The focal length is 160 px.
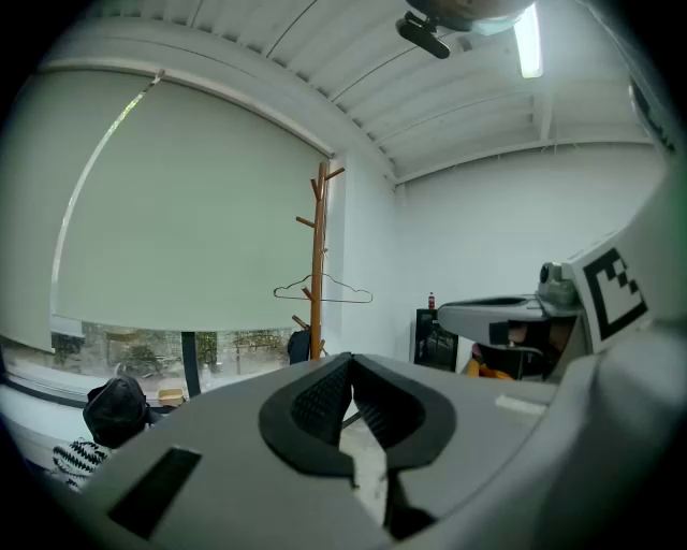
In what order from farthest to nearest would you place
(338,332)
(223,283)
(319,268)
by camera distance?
(338,332) > (223,283) > (319,268)

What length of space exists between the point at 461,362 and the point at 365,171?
7.306 feet

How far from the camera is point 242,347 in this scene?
3.638 ft

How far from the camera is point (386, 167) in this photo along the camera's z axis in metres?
1.841

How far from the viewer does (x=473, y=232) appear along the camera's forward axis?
1476 mm

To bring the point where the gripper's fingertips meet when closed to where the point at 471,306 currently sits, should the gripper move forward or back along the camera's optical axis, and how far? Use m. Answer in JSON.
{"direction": "forward", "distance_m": 0.022}

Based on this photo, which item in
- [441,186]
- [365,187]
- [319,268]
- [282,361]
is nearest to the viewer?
[319,268]

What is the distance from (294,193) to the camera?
3.909ft

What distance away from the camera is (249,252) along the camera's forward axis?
920 mm

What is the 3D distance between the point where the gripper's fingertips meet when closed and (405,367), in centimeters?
3.8

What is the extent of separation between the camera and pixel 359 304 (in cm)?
130.7

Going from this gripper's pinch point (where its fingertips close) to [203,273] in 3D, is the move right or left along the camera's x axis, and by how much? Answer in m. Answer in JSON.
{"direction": "left", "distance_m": 0.778}

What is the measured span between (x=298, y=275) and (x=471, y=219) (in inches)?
74.76

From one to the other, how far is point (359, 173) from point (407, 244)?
1.038 metres

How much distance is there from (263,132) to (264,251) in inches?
39.42

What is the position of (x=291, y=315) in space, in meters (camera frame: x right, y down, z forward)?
(-0.382, 0.296, 1.102)

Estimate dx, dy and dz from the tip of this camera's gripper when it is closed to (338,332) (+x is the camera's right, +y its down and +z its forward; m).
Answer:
(-0.056, 0.382, 1.049)

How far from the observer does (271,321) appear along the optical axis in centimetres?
98.8

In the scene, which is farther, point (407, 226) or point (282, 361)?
point (407, 226)

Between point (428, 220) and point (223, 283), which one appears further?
point (428, 220)

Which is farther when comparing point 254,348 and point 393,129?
point 393,129

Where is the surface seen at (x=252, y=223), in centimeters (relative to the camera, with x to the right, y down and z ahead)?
(-59.7, -32.3, 94.0)

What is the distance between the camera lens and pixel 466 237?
1526 mm

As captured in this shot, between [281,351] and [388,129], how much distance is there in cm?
261.9

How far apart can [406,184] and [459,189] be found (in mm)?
756

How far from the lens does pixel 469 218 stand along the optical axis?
4.961 feet

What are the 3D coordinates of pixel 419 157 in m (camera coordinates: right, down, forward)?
(0.991, -1.563, 1.783)
